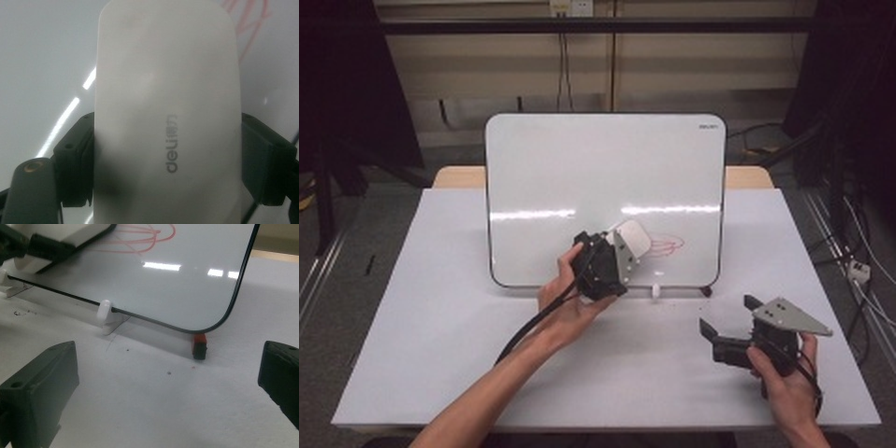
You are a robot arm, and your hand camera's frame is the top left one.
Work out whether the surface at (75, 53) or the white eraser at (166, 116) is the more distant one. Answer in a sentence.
Of the surface at (75, 53) and the white eraser at (166, 116), the one with the larger depth is the surface at (75, 53).
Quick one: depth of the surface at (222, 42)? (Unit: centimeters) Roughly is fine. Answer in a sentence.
The surface at (222, 42) lies at roughly 8 centimeters from the camera.
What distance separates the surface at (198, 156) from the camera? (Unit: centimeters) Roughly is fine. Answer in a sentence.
The range from the camera to the surface at (198, 156) is 8 centimeters.
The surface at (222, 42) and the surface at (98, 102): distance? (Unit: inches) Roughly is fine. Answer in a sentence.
The Euclidean distance from the surface at (222, 42) to the surface at (98, 102) measures 2 inches.
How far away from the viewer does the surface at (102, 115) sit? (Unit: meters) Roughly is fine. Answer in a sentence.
The surface at (102, 115) has a depth from the camera of 0.08 meters.
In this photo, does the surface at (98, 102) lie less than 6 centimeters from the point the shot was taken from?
no
